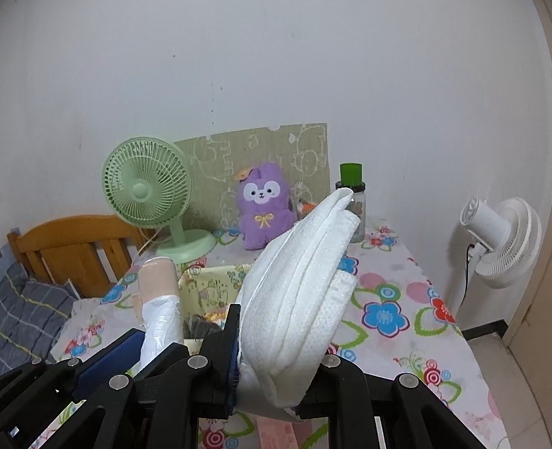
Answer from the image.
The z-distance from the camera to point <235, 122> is 25.5 inches.
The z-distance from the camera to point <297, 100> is 24.4 inches.
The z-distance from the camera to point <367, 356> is 12.0 inches.
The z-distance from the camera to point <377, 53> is 21.6 inches.
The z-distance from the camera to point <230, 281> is 15.0 inches.
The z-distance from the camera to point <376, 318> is 14.6 inches.
